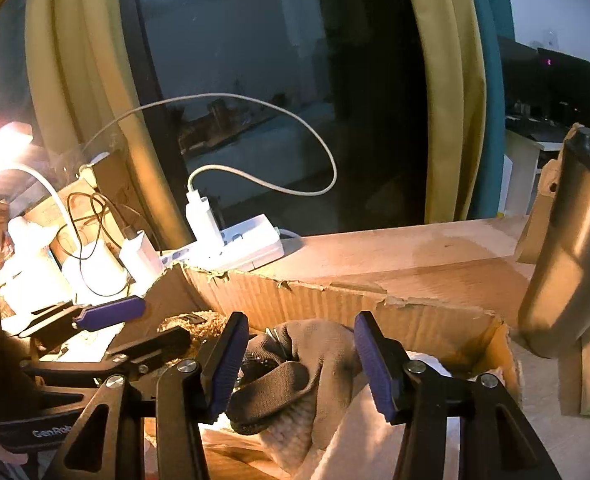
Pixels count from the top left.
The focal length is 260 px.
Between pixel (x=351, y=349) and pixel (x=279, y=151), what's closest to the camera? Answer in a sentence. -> In the comparison between pixel (x=351, y=349) and pixel (x=279, y=151), the closer to the camera is pixel (x=351, y=349).
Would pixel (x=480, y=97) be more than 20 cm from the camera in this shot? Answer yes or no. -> Yes
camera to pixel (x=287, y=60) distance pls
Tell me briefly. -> The picture puts pixel (x=287, y=60) at a depth of 53.6 cm.
